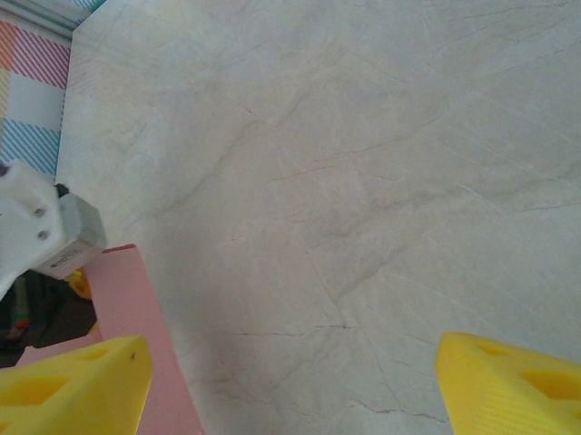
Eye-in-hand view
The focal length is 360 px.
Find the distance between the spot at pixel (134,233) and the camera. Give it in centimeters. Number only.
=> 43.4
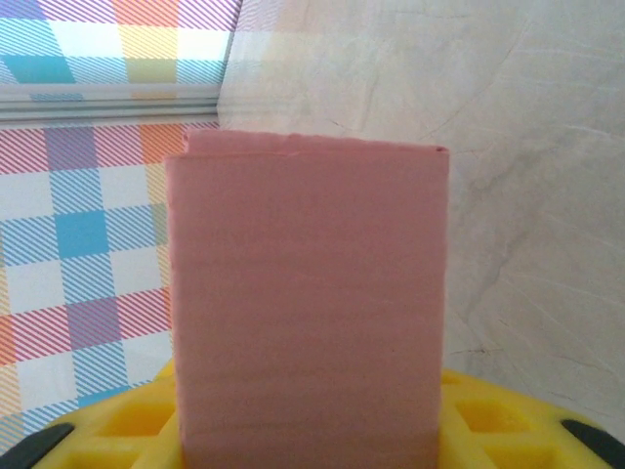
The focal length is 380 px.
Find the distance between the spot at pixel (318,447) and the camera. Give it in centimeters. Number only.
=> 6.0
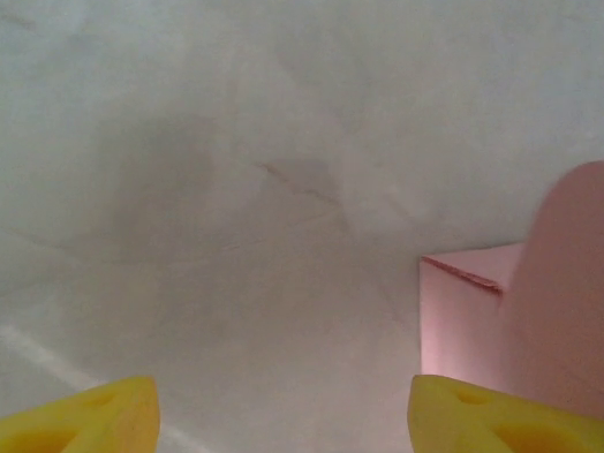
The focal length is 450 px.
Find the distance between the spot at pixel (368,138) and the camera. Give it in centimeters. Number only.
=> 13.6
